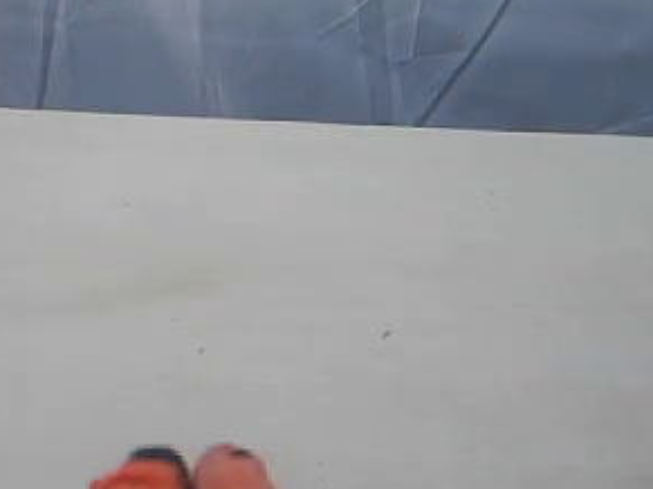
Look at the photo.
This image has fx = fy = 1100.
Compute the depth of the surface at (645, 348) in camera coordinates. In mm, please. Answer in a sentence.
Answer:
The surface at (645, 348) has a depth from the camera of 503 mm.
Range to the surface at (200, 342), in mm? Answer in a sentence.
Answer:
The distance between the lens and the surface at (200, 342) is 472 mm.
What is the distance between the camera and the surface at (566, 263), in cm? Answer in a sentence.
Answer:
The depth of the surface at (566, 263) is 56.3 cm.
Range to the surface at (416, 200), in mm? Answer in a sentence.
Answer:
The range from the camera to the surface at (416, 200) is 607 mm.
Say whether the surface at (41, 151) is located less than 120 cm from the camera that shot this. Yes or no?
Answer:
Yes
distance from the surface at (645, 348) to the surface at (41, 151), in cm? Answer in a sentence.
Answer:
The segment joining the surface at (645, 348) and the surface at (41, 151) has a length of 33.7 cm.
